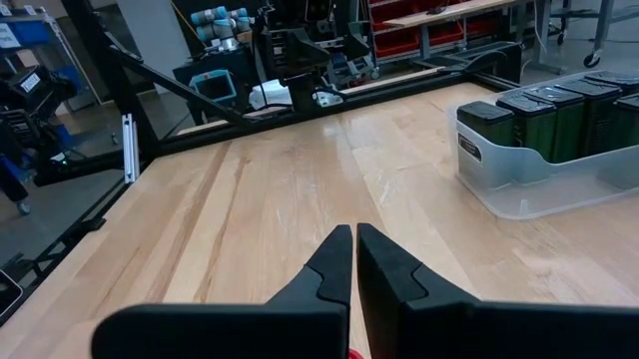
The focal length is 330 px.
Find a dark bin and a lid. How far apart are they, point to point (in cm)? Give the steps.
Dark bin: at (482, 116), depth ≈ 32.6 cm
Lid: at (593, 89), depth ≈ 32.2 cm
Difference across the image ≈ 11.4 cm
Depth difference = 32.6 − 32.2 = 0.4 cm
Total distance = √(difference across the image² + depth difference²) = √(11.4² + 0.4²) = 11.4 cm
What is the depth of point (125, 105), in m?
0.67
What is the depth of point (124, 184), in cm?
62.9
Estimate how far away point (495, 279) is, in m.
0.26
